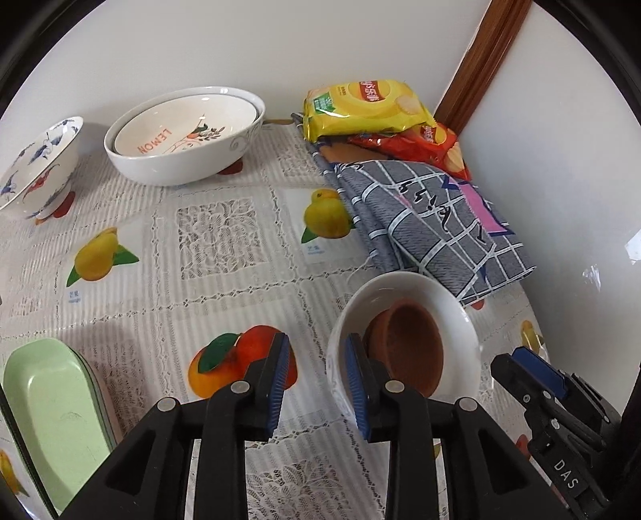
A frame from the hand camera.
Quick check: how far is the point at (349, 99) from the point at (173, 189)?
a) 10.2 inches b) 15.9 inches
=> a
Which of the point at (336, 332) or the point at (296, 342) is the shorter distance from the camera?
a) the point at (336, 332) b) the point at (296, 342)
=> a
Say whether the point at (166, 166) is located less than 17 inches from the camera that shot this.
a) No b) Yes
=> b
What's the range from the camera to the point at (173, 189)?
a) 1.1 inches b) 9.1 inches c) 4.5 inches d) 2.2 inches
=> b
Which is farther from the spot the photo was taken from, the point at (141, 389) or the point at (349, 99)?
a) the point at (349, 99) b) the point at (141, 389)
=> a
